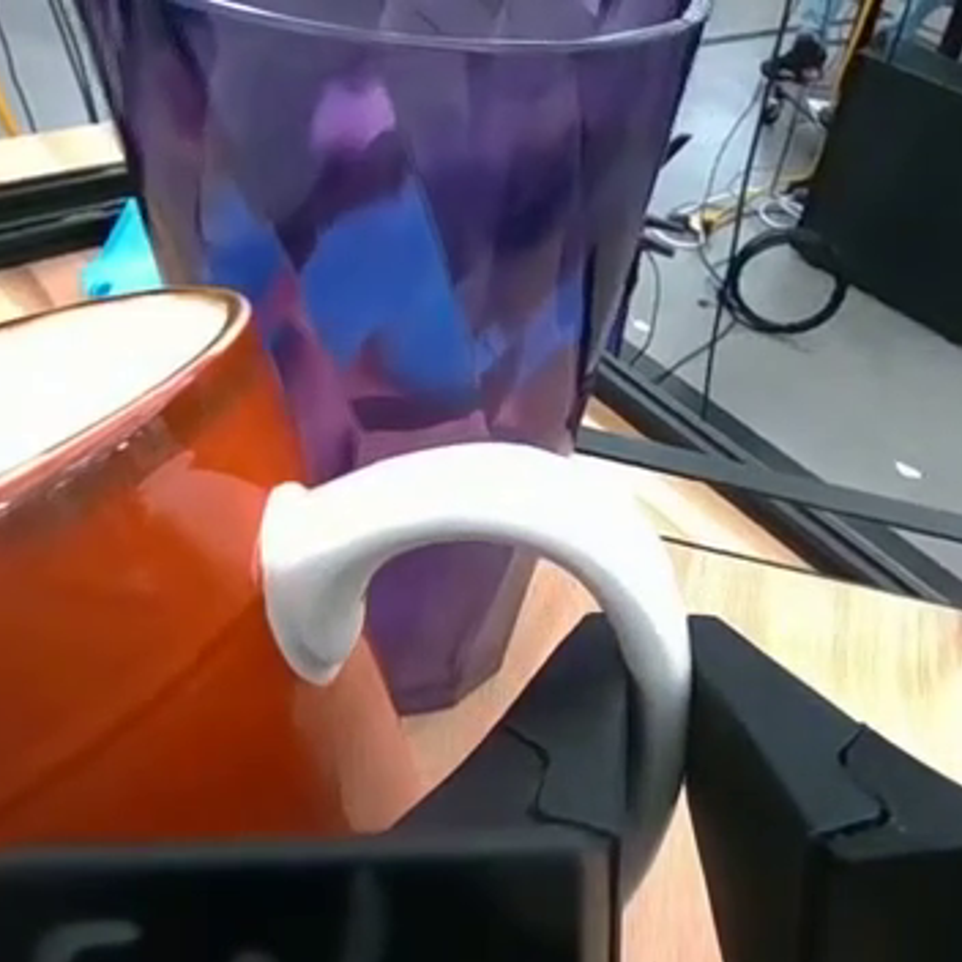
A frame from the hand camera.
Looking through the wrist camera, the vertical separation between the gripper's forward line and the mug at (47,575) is 0.9 inches up.
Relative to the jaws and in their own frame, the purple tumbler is 1.3 inches left, 2.3 inches up and 0.7 inches forward.
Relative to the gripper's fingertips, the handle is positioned 0.8 inches left, 1.0 inches up and 0.5 inches back.
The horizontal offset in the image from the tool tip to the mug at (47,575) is 2.2 inches left.
